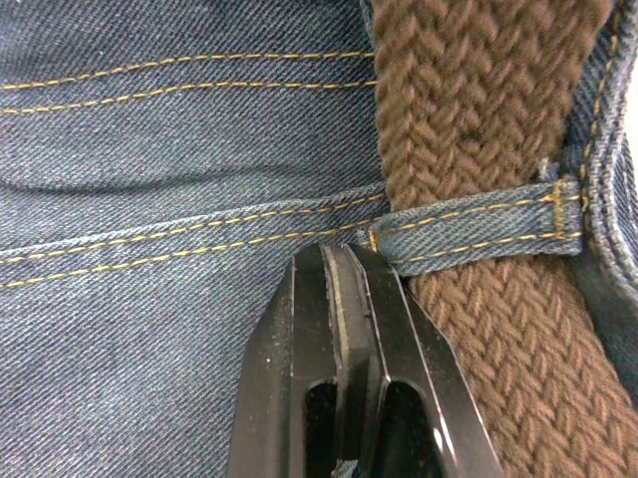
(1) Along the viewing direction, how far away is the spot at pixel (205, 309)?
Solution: 9.2cm
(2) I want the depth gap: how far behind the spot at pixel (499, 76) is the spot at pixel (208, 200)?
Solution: 2.4cm
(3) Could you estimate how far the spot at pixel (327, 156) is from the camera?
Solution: 9.8cm
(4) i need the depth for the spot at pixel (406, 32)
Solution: 7.0cm
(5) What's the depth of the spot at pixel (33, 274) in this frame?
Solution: 8.8cm
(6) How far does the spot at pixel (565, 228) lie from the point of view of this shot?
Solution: 7.6cm
